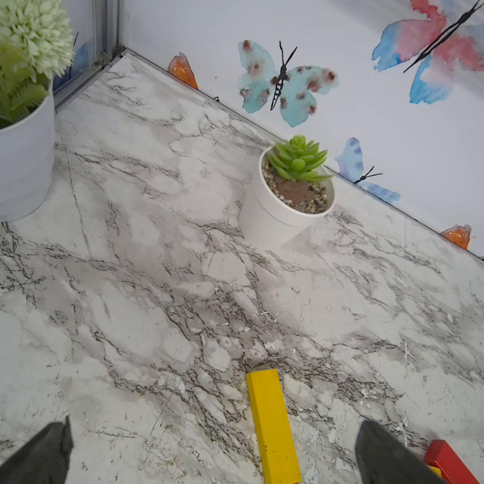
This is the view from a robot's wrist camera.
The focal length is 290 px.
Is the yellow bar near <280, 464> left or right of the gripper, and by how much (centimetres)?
right by 6.4 centimetres
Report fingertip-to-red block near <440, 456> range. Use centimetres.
approximately 34.6 centimetres
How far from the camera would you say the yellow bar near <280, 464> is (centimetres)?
approximately 25.7 centimetres
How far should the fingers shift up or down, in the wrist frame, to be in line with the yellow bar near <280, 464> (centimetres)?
down by 17.3 centimetres
